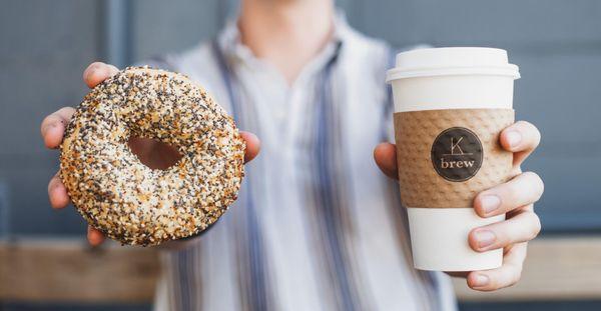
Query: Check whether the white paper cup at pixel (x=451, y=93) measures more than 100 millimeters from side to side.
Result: No
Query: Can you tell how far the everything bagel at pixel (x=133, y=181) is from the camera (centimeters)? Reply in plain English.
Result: Relative to the camera, the everything bagel at pixel (x=133, y=181) sits at a depth of 62.1 centimeters.
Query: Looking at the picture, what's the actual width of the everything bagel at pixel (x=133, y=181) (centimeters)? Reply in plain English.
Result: The width across the everything bagel at pixel (x=133, y=181) works out to 11.7 centimeters.
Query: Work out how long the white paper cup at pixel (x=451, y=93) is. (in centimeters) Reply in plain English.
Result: At its longest, the white paper cup at pixel (x=451, y=93) measures roughly 15.3 centimeters.
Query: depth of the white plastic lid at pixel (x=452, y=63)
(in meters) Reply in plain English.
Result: The estimated depth of the white plastic lid at pixel (x=452, y=63) from the camera is 0.638 meters.
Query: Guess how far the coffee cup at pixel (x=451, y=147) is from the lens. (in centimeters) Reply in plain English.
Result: The coffee cup at pixel (x=451, y=147) sits 63.2 centimeters from the camera.
